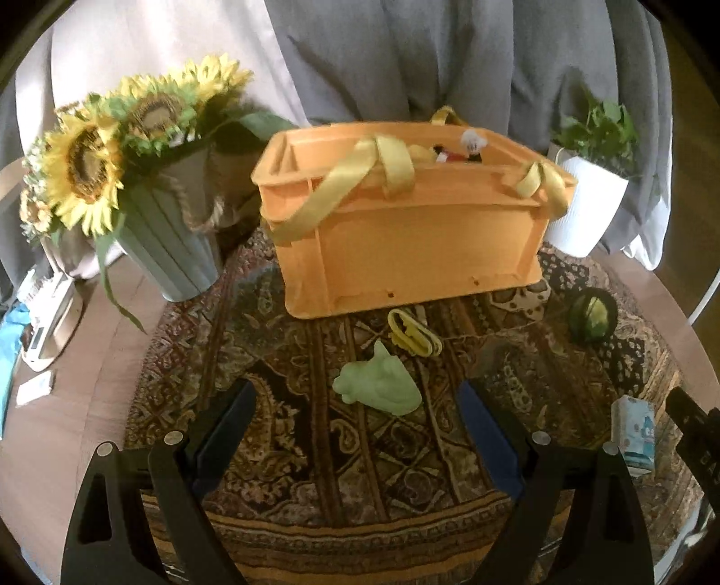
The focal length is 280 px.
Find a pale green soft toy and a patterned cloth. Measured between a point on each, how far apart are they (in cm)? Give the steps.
Pale green soft toy: at (381, 382), depth ≈ 17.4 cm
Patterned cloth: at (331, 490), depth ≈ 16.0 cm
Gap across the image ≈ 8.6 cm
Depth gap = 17.4 − 16.0 = 1.4 cm
Distance = √(gap across the image² + depth gap²) = √(8.6² + 1.4²) = 8.7 cm
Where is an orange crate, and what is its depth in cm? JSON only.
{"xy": [458, 234], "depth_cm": 22.6}
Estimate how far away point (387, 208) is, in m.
0.195
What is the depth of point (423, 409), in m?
0.200
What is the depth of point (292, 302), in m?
0.260
